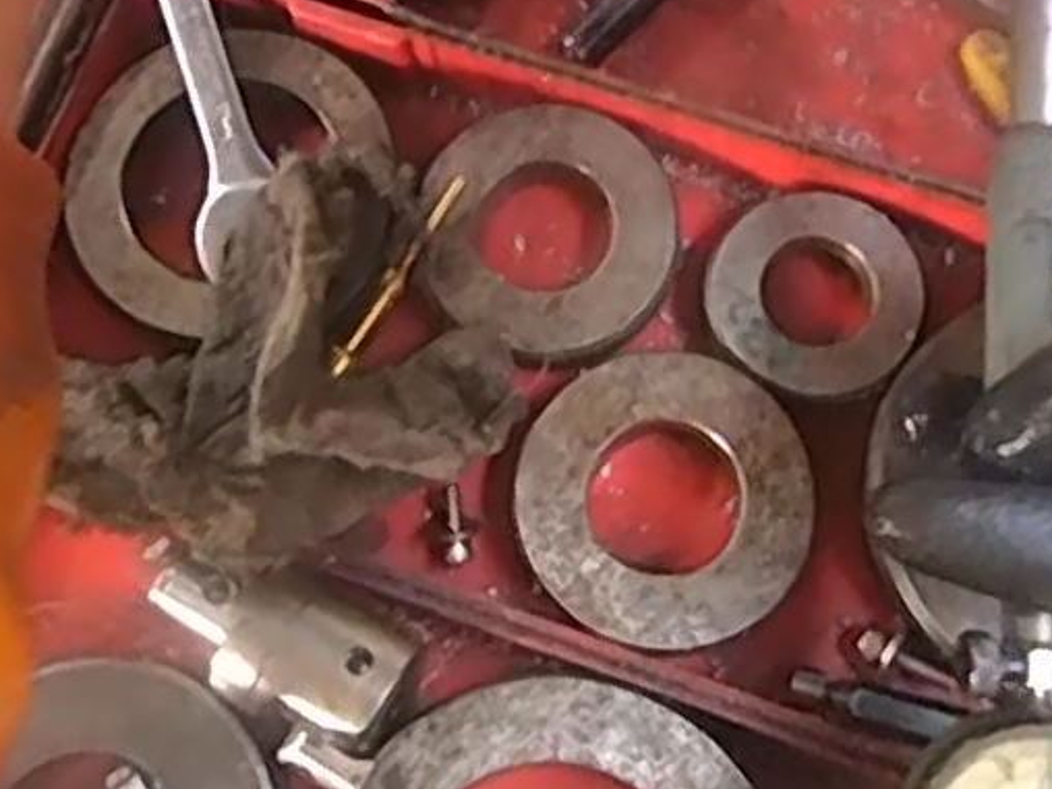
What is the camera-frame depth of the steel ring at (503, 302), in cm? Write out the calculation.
Edge pixels: (548, 104), (548, 367)
Actual span across the view ≈ 7.6 cm
Apparent span = 367 - 104 = 263 px
Focal length ≈ 1330 px
Depth = focal length × actual span / apparent span = 1330 × 7.6 / 263 = 38.4 cm
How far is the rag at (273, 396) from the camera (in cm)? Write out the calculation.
Edge pixels: (52, 458), (403, 237)
Actual span across the view ≈ 10.8 cm
Apparent span = √((403 - 52)² + (458 - 237)²) = 415 px
Depth = focal length × actual span / apparent span = 1330 × 10.8 / 415 = 34.6 cm
